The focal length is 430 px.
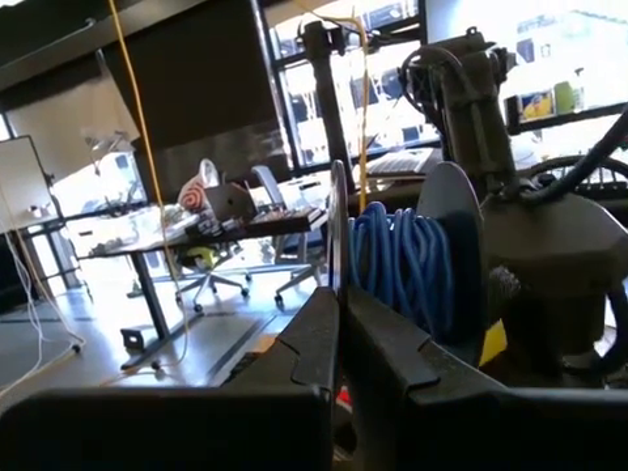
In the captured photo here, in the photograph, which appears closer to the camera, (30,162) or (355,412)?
(355,412)

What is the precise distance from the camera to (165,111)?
3.427 m

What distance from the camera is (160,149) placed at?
11.568 feet

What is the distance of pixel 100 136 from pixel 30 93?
0.809 meters

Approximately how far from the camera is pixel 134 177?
3.566 metres

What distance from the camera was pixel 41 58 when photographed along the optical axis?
140.05 inches

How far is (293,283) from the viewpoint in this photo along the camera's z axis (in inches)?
126.50

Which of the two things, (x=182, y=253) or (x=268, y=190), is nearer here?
(x=268, y=190)

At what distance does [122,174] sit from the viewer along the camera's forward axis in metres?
3.603

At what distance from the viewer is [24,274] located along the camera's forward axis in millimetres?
3856

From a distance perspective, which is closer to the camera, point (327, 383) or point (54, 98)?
point (327, 383)

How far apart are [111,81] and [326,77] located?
3156 mm

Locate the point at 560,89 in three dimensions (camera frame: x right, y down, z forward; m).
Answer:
(1.625, -0.963, 2.855)

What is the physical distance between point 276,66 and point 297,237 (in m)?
1.277

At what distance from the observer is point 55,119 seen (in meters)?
3.670

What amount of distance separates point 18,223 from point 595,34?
4.647 m

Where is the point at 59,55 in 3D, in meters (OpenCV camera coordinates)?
(-2.184, -1.544, 3.509)
